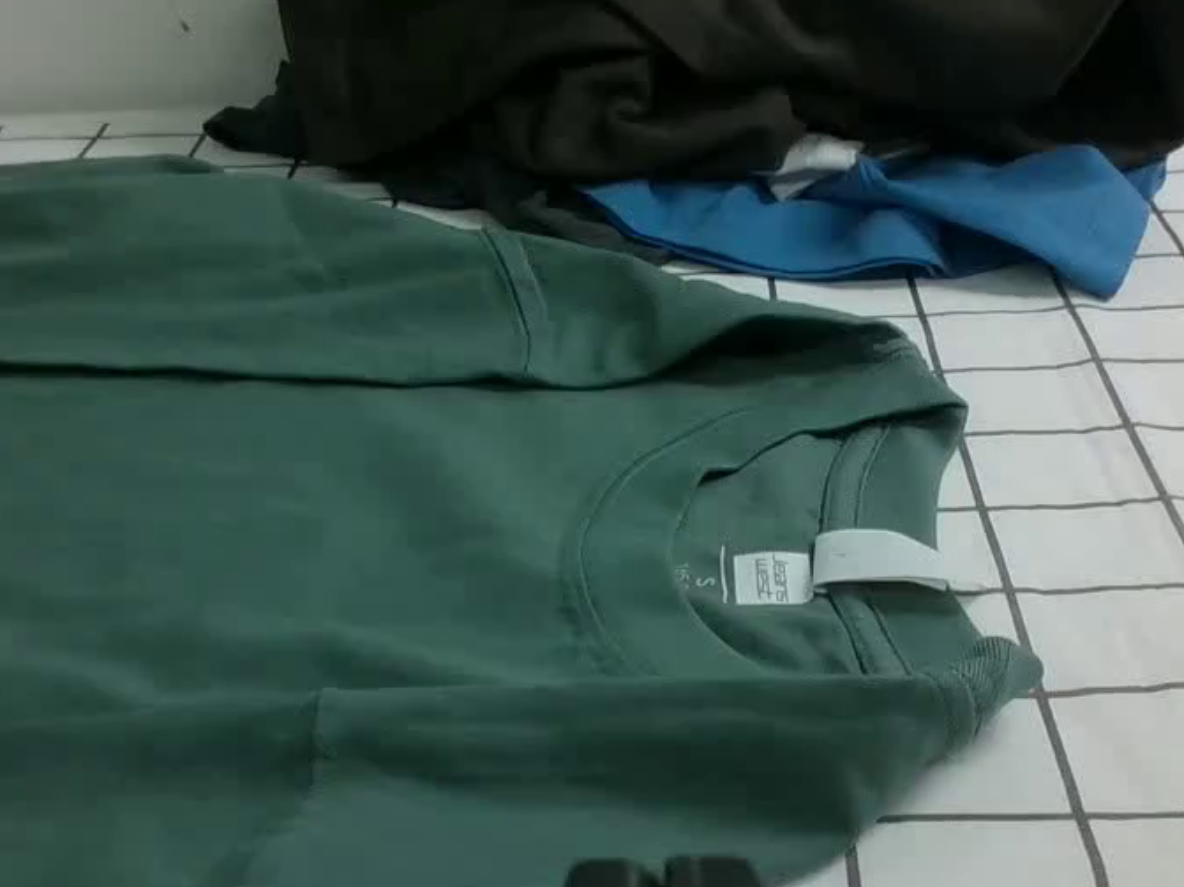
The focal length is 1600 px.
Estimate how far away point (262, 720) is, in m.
0.36
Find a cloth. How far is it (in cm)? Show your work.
Position in the image: (941, 217)
Edge pixels: (588, 192), (1146, 224)
Apparent size = sqrt((1146 - 588)^2 + (224 - 192)^2) = 559 px
Real size ≈ 19.4 cm
Depth = focal length * real size / apparent size = 1600 * 19.4 / 559 = 55.5 cm
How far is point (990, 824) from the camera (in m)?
0.33
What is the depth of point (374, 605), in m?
0.41
